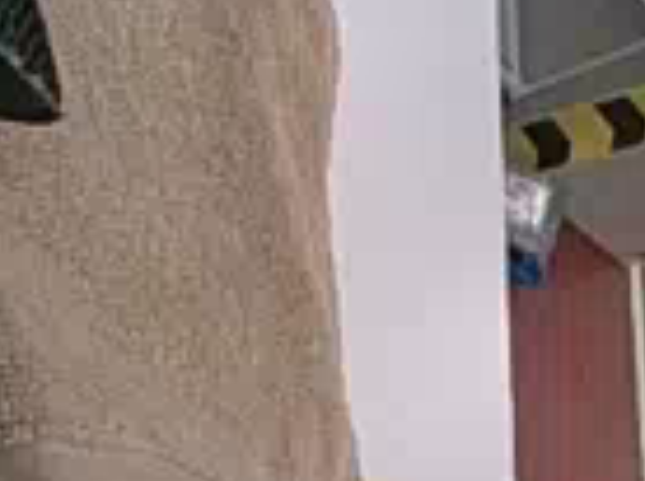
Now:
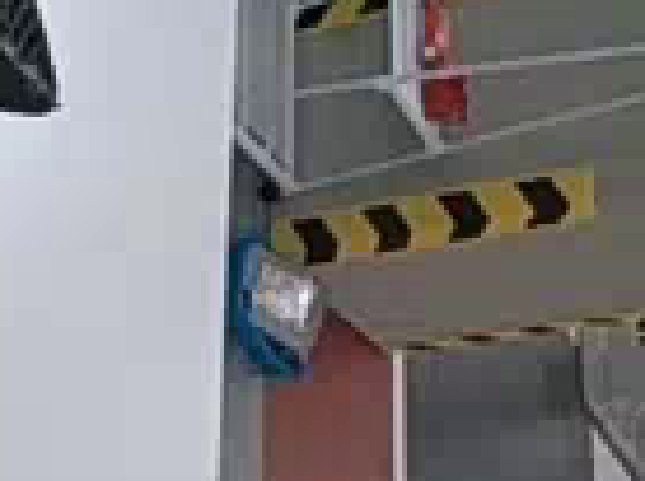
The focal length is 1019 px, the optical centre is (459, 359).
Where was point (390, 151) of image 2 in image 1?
[620, 39]
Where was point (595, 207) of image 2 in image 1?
out of view
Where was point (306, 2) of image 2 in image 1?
out of view
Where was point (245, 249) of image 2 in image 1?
hidden
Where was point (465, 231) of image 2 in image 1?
out of view
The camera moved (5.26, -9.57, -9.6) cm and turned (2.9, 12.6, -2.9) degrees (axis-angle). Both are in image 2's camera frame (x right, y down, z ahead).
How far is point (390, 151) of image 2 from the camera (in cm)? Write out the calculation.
Match in image 1: (620, 39)
Lens distortion: small
Without the rotation = (620, 39) rotated by (-2.9, -12.6, 2.9) degrees = (408, 101)
Disparity in y = 101 - 151 = -50 px
Pixels from centre = 101 - 359 = -258 px
Depth = (focal length · move down - pixels from centre · move ahead) / disparity = (1019 · (-9.57) - (-258) · (-9.6)) / (-50) = (-9751.83 - 2476.8) / (-50) = -12228.63 / (-50) = 244.6 cm
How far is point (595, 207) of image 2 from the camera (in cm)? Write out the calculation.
Match in image 1: out of view, so can't triangulate
Depth ≈ 228.1 cm
